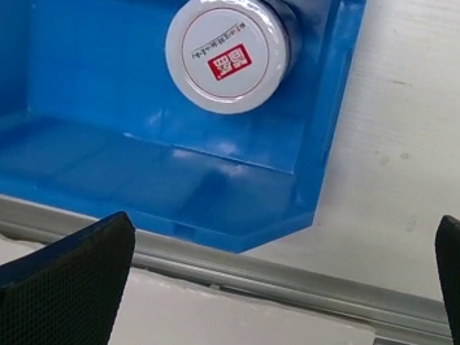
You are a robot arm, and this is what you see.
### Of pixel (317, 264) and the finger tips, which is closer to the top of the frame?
The finger tips are nearer the top of the frame than pixel (317, 264).

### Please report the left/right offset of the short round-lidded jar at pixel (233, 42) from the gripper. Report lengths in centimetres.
About 3.0 centimetres to the left.

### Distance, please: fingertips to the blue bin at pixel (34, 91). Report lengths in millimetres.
302 millimetres, roughly.

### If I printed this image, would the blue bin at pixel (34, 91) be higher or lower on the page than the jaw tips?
In the image, the blue bin at pixel (34, 91) appears higher than the jaw tips.

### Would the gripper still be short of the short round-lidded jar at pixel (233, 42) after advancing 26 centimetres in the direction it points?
No.

